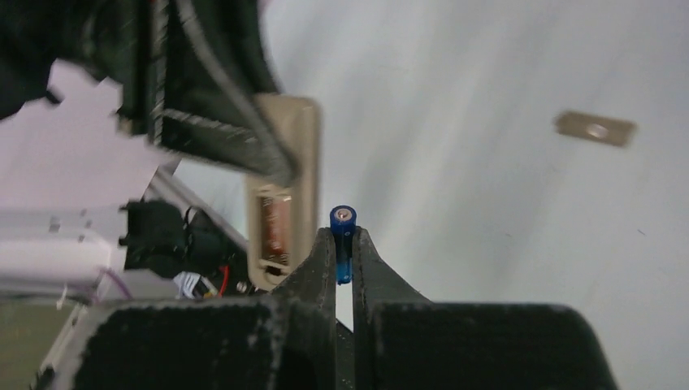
Question: Q: distance between the spot at (252, 247) and the spot at (303, 215), in mm? Format: JSON
Answer: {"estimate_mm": 47}

Question: which is nearer, the spot at (496, 312) or the spot at (99, 232)
Format: JSON
Answer: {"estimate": "spot at (496, 312)"}

Question: What's the distance to the spot at (303, 215) from the camera position, in mm? Format: JSON
Answer: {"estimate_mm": 204}

Question: Estimate the camera's range to the spot at (425, 124). [mm] Format: JSON
Answer: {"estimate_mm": 416}

Question: What's the camera depth reading for the spot at (361, 97), in mm? Format: JSON
Answer: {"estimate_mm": 485}

Question: Tell me how far into the scene the spot at (252, 247) sits, measured from the camera. [mm] Format: JSON
Answer: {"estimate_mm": 225}

